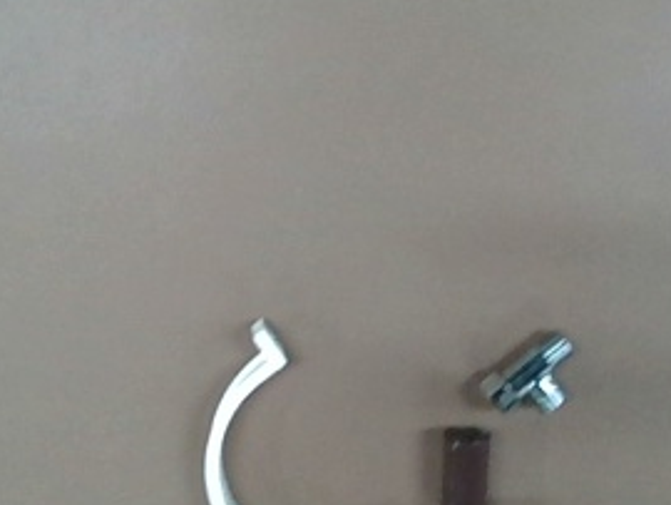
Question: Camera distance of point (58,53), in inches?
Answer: 22.2 inches

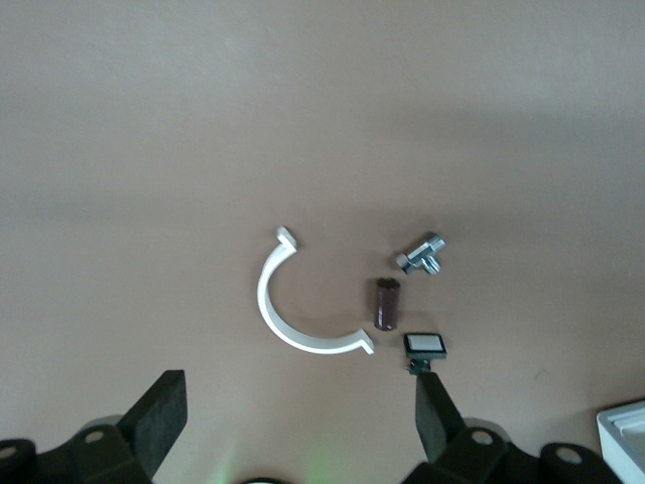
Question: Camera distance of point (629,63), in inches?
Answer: 15.4 inches

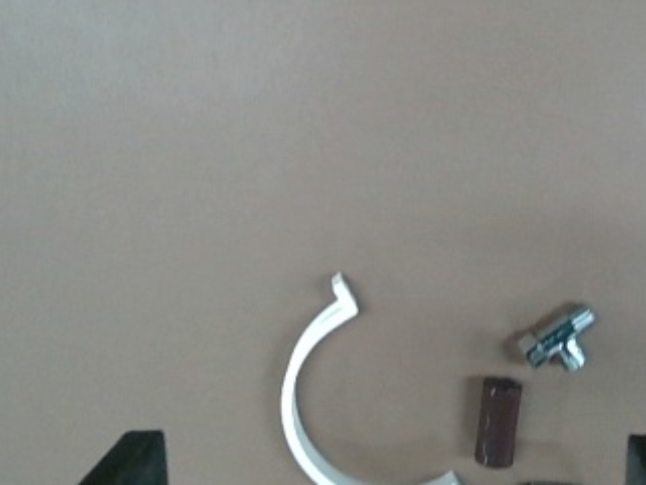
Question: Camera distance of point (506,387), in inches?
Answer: 22.3 inches

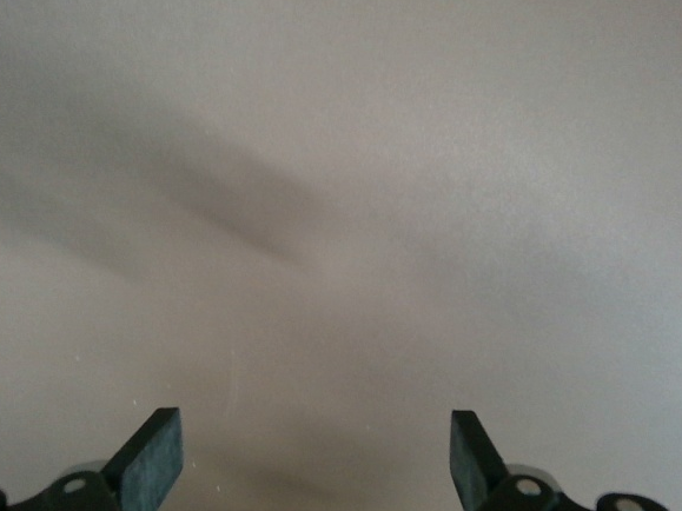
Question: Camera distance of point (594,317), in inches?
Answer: 11.0 inches

